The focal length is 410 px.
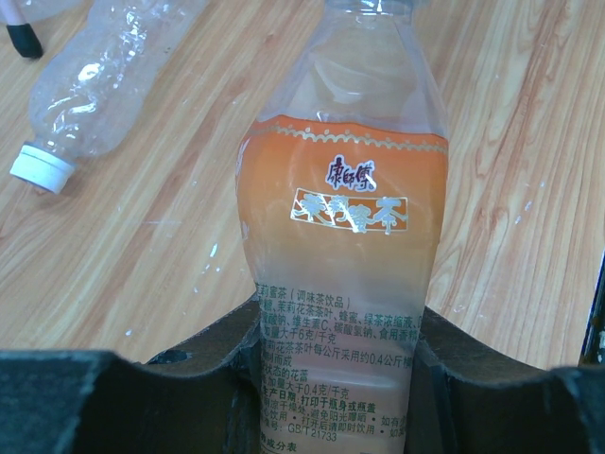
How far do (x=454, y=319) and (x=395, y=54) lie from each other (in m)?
0.158

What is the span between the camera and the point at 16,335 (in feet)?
0.905

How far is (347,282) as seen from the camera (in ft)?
0.257

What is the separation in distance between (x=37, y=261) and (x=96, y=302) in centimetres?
6.2

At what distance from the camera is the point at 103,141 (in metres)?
0.298

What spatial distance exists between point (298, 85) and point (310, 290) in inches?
1.80

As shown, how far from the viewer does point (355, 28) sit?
3.78 inches

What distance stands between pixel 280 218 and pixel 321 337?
2.5 cm

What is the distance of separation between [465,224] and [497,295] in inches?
1.71

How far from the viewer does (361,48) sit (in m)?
0.093

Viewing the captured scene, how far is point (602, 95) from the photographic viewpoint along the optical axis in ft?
0.771

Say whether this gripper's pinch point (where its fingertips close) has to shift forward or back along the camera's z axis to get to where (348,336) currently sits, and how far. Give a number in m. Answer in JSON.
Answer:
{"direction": "back", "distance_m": 0.070}

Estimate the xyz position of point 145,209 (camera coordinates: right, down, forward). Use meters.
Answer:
(-0.106, -0.012, 0.289)

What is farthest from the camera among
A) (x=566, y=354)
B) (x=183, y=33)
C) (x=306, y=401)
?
(x=183, y=33)

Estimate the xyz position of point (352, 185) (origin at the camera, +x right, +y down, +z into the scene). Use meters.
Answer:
(0.010, -0.008, 0.079)

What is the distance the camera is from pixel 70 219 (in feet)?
0.991

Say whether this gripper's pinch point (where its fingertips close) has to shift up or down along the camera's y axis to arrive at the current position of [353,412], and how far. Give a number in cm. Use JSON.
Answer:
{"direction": "down", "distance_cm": 1.9}

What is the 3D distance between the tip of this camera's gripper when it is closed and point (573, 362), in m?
0.134

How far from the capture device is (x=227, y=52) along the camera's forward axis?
0.330 meters

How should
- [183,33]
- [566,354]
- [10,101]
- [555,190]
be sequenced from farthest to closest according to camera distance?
[10,101]
[183,33]
[555,190]
[566,354]

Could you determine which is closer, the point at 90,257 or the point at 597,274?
the point at 597,274

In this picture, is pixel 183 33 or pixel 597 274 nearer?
pixel 597 274

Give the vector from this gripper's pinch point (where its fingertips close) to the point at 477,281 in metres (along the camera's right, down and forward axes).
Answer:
(0.082, 0.011, 0.064)

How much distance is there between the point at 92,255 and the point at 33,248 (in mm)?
50

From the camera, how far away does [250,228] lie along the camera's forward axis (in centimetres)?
8.6

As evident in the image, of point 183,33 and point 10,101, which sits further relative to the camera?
point 10,101

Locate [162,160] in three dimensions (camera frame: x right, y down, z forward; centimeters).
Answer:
(-9.9, -4.8, 30.3)
